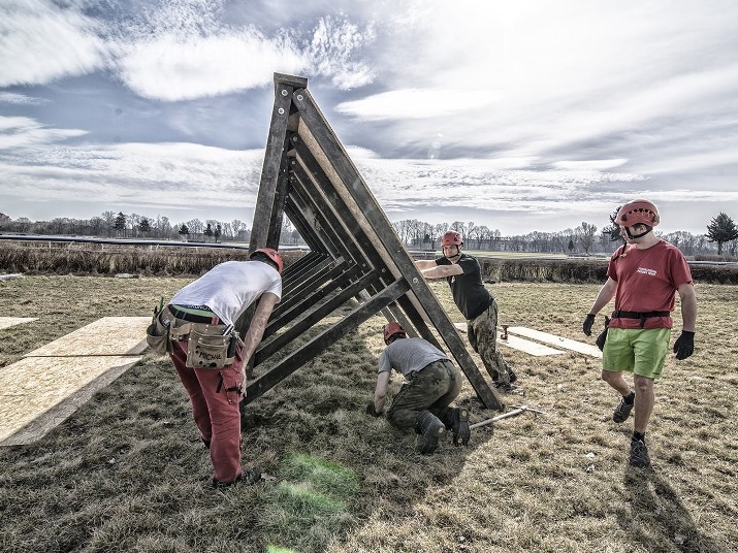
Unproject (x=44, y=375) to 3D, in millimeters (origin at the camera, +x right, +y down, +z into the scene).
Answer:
(-3591, 1094, 4943)

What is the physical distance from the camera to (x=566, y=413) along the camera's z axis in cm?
414

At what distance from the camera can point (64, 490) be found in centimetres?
275

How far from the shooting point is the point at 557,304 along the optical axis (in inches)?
497

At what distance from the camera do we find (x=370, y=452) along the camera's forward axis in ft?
10.8

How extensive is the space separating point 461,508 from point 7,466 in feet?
9.99

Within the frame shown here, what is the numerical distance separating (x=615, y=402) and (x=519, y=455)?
187 cm

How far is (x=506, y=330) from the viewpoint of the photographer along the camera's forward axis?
7.75 metres

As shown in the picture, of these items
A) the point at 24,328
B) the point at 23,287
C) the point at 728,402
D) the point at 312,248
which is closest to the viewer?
the point at 728,402

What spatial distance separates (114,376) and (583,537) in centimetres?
493

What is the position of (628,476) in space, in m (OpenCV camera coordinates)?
(1.90, 1.47, 2.97)

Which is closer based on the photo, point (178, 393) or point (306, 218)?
point (178, 393)

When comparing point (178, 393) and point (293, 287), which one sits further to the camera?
point (293, 287)

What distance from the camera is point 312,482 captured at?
282 centimetres

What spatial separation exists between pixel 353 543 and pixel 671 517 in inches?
78.0

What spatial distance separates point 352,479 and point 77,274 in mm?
18008

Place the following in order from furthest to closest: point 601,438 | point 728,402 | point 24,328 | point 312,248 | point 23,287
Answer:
1. point 23,287
2. point 312,248
3. point 24,328
4. point 728,402
5. point 601,438

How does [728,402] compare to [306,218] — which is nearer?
[728,402]

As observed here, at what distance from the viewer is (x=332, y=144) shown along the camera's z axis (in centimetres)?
336

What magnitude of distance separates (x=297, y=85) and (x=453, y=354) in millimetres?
2677

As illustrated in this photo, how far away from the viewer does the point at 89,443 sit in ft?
11.2

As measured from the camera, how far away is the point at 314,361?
583cm

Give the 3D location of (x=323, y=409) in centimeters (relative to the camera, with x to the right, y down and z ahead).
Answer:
(-43, 129, 413)
